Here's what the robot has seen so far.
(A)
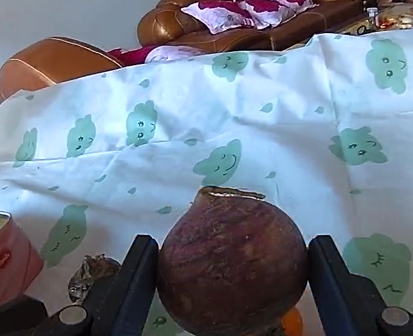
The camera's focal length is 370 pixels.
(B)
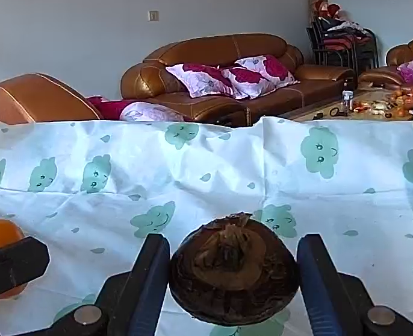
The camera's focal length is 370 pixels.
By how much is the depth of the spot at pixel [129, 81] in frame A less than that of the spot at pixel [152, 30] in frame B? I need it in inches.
99.2
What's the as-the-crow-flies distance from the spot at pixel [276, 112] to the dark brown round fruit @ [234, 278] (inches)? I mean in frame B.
105.3
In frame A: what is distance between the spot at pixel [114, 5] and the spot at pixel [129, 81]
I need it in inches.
96.9
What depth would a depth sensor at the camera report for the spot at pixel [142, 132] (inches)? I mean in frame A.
16.7
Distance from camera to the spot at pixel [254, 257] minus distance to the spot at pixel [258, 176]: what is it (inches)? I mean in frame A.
-7.8
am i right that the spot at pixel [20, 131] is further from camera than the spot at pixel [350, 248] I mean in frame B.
yes
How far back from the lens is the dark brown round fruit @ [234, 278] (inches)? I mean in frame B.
4.3
